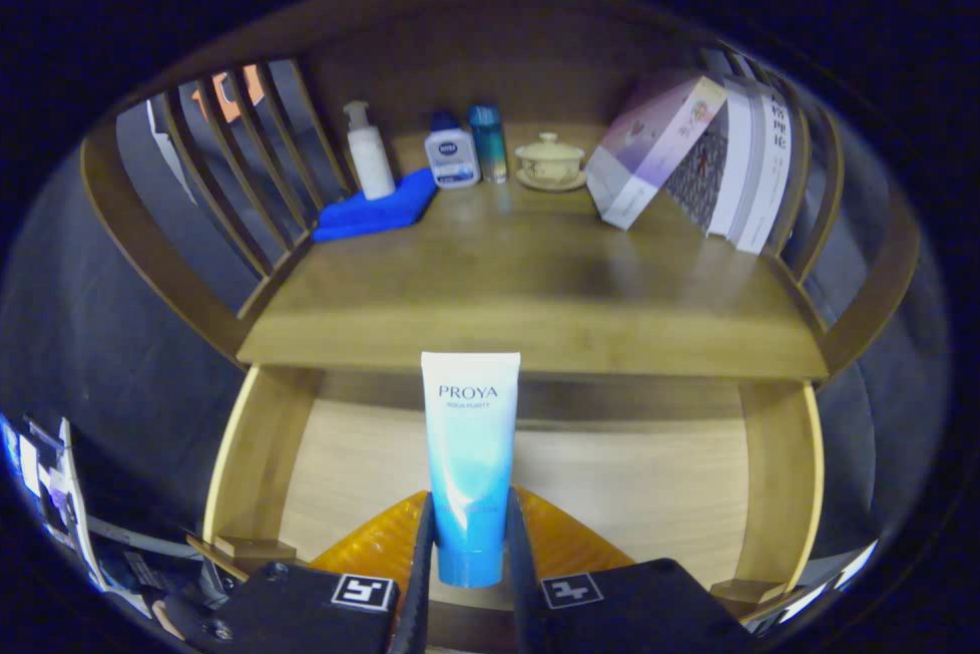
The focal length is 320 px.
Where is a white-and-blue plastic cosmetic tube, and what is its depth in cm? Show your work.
Pixel: (470, 456)
Endpoints: (430, 470), (511, 471)
Size in the image = √((511 − 430)² + (471 − 470)²) = 81 px
Actual size ≈ 3.3 cm
Distance from the camera = focal length × actual size / size in the image = 320 × 3.3 / 81 = 13.0 cm
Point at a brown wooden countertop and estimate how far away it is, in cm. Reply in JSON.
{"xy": [526, 291], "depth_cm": 23.1}
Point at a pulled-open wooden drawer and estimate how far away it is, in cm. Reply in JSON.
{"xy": [626, 481], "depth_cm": 24.7}
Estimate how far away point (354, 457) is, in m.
0.30
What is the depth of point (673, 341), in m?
0.19
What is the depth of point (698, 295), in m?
0.20
